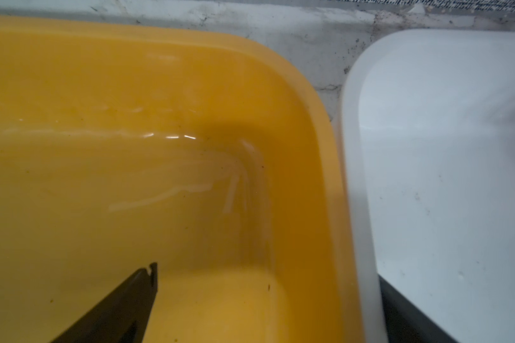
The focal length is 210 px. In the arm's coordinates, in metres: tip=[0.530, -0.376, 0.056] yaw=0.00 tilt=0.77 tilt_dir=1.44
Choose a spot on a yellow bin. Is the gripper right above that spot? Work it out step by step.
Yellow bin: pixel (132, 145)
Going straight down, the gripper lands at: (243, 263)
Error right in the image ≈ -0.075 m
Error up in the image ≈ 0.069 m
Image right, in the arm's axes = (cos(yaw), sin(yaw)) = (cos(0.00), sin(0.00)) = (1.000, 0.000)
Image up, in the arm's axes = (-sin(yaw), cos(yaw)) = (0.000, 1.000)
Move = error right · image right + error up · image up = -0.075 · (1.000, 0.000) + 0.069 · (0.000, 1.000) = (-0.075, 0.069) m
Target = tip + move = (0.530, -0.376) + (-0.075, 0.069) = (0.455, -0.307) m
Distance to move = √((-0.075)² + 0.069²) = 0.102 m
Lined up (within 0.02 m)? 0.102 ≥ 0.02, so no
